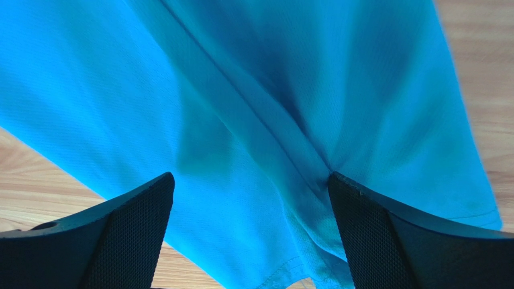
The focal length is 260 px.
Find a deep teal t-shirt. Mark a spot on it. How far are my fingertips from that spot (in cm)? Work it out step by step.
Where the fingertips would meet: pixel (252, 173), depth: about 14.9 cm
Deep teal t-shirt: pixel (247, 94), depth: about 12.6 cm
Forward = object depth - fingertip depth = 12.6 - 14.9 = -2.3 cm
Right of the fingertips: about -0.3 cm
Down from the fingertips: about -4.1 cm
Total distance = sqrt(forward^2 + right^2 + down^2) = sqrt((-2.3)^2 + (-0.3)^2 + (-4.1)^2) = 4.7 cm
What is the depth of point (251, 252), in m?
0.20
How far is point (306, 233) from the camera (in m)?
0.17
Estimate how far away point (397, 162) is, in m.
0.14
